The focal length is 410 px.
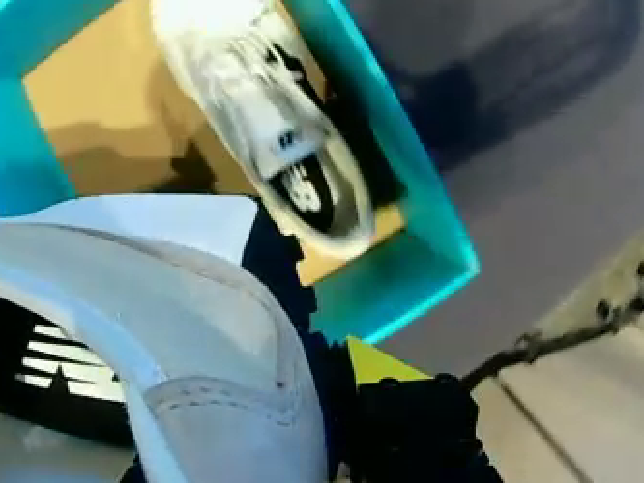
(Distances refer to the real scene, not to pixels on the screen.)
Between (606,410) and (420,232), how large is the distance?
4.021ft

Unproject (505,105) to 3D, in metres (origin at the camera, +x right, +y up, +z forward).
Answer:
(0.208, 0.147, 0.408)

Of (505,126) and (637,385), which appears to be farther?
(637,385)

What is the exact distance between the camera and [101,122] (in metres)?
0.35

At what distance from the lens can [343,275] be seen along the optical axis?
415 millimetres

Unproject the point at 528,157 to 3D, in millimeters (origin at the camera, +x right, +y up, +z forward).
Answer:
(244, 92, 431)

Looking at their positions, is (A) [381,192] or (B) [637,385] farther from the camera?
(B) [637,385]

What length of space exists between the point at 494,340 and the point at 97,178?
51.5 centimetres

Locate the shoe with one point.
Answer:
(86, 360)

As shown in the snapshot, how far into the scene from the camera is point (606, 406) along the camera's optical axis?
3.454 ft

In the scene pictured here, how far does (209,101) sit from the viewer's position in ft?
0.95

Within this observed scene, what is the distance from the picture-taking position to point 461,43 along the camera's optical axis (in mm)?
380

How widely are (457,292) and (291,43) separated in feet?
1.10

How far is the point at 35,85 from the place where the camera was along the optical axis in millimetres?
326

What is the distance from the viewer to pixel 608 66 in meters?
0.41

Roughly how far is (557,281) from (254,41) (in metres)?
0.48

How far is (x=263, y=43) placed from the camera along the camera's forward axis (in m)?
0.29

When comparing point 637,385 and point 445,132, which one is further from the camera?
point 637,385
